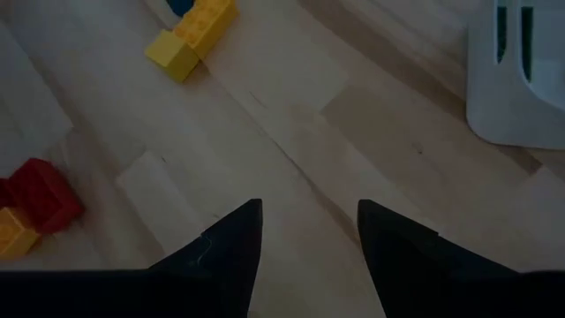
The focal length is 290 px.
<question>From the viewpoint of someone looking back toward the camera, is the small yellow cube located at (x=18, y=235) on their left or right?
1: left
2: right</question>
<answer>2</answer>
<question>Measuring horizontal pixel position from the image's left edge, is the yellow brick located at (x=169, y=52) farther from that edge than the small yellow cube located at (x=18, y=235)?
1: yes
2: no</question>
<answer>1</answer>
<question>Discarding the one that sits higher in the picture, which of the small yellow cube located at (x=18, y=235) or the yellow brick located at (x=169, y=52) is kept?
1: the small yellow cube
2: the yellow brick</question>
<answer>1</answer>
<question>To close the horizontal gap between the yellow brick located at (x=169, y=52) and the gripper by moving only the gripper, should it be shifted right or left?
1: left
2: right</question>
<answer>1</answer>
